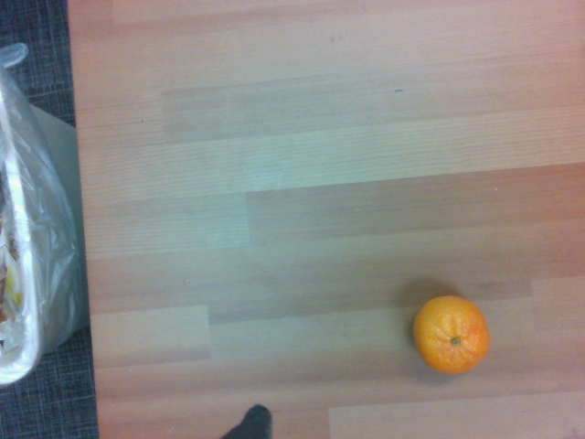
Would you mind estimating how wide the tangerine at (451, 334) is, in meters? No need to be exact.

0.05

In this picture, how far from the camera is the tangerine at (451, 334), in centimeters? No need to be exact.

38

